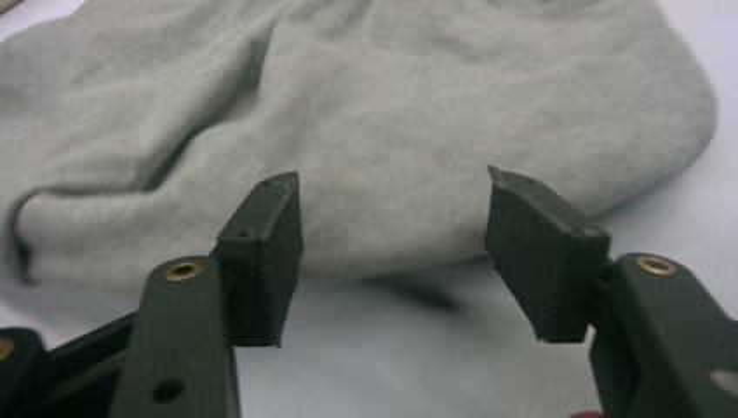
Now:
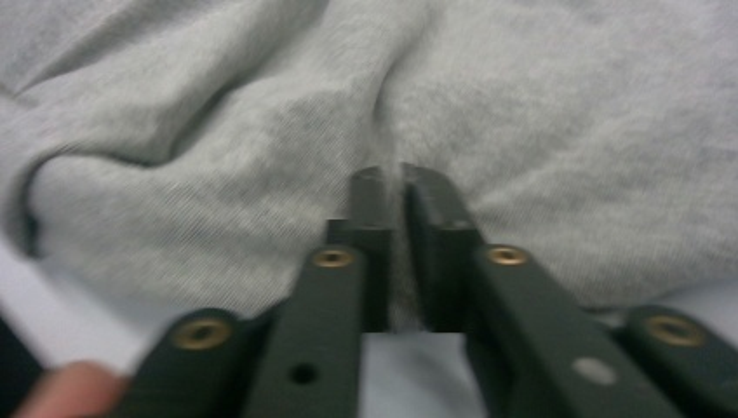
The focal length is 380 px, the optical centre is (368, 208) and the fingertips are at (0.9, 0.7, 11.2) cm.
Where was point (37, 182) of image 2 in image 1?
[22, 218]
